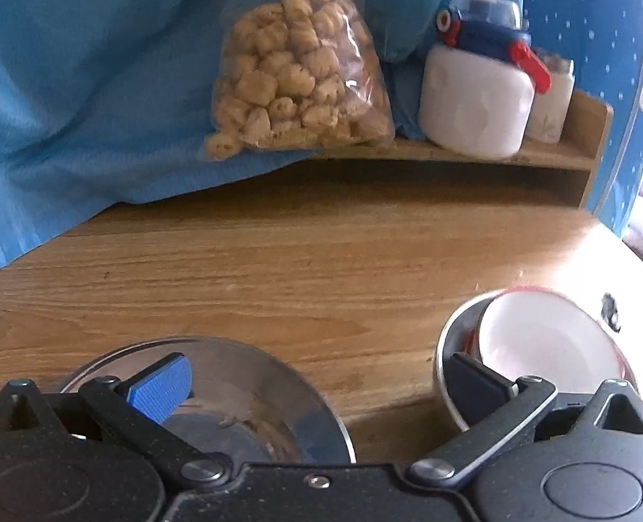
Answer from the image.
pixel (x=283, y=246) vs pixel (x=191, y=316), which is further away
Reply in plain English.
Answer: pixel (x=283, y=246)
Which is nearer to the camera, would you say: pixel (x=255, y=458) or the counter @ (x=314, y=267)? Reply in plain English.
Answer: The closer one is pixel (x=255, y=458).
how far away is pixel (x=359, y=405) from the camera in this shot
Reply in plain English.
Answer: Pixel (x=359, y=405) sits about 0.216 m away.
Now determine: pixel (x=38, y=26) or pixel (x=24, y=190), which is farther from the camera? Reply in plain English.
Answer: That's pixel (x=24, y=190).
the depth at pixel (x=386, y=75)? Reply in plain English.
Answer: 0.373 m, roughly.
What's the 3D distance the counter @ (x=314, y=267) to pixel (x=386, y=75)? Reply in plain English.
Answer: I'd say 0.216 m.
